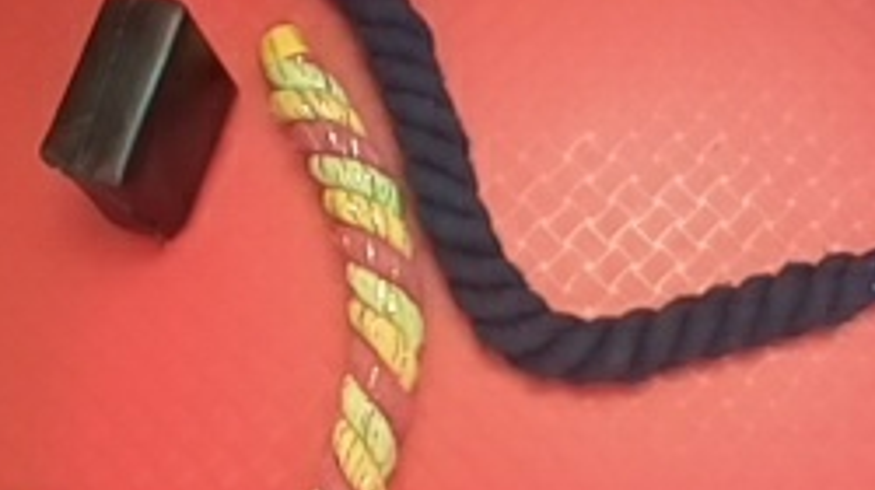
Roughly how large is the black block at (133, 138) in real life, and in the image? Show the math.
True size ≈ 5.1 cm
Edge pixels: (103, 211), (187, 11)
Apparent size = sqrt((187 - 103)^2 + (211 - 11)^2) = 217 px
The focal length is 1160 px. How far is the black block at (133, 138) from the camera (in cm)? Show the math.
Distance from the camera = focal length * true size / apparent size = 1160 * 5.1 / 217 = 27.3 cm
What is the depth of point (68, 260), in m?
0.300
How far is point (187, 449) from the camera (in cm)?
29.4
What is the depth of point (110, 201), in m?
0.275
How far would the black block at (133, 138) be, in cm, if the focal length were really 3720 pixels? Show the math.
Distance from the camera = focal length * true size / apparent size = 3720 * 5.1 / 217 = 87.4 cm
